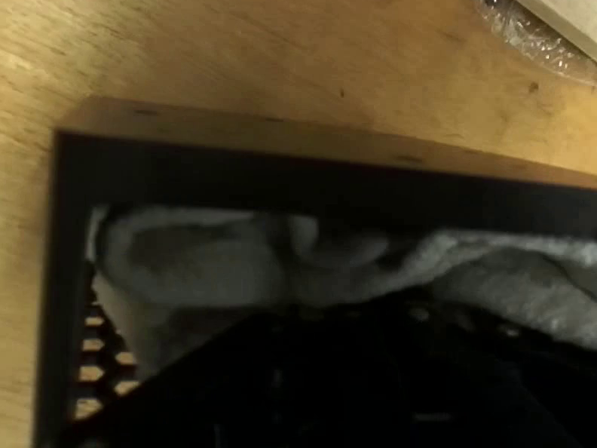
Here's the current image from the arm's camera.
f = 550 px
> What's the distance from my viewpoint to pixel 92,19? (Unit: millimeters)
195 mm from the camera.
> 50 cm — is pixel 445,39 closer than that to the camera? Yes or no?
Yes.
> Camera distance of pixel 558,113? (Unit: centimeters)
28.3 cm from the camera.
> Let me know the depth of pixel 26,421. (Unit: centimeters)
Roughly 22.0 cm.
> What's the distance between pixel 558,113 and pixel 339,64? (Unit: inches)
They're about 4.8 in apart.
